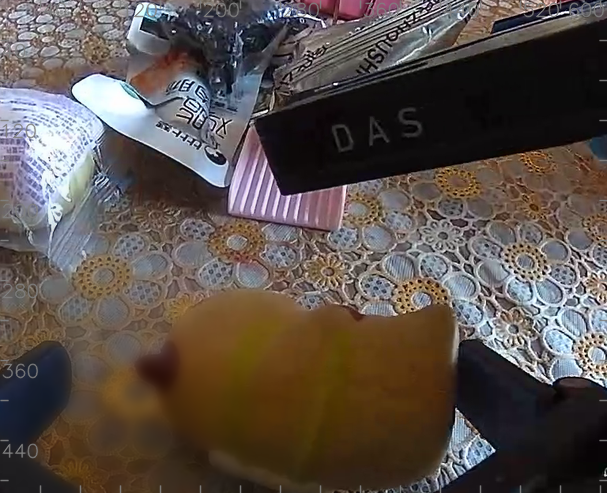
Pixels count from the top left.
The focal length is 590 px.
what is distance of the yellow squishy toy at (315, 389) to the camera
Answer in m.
0.124

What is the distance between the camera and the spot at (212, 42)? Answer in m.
0.245

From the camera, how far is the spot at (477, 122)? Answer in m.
0.122

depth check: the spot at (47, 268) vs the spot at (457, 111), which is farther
spot at (47, 268)

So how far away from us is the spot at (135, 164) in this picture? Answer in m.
0.229

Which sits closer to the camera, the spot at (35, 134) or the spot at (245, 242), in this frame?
spot at (35, 134)

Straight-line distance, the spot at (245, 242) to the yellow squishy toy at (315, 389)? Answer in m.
0.094

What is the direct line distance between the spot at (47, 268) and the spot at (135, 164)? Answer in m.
0.059

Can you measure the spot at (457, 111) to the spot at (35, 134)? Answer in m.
0.130

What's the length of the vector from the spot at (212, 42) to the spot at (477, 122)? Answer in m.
0.158

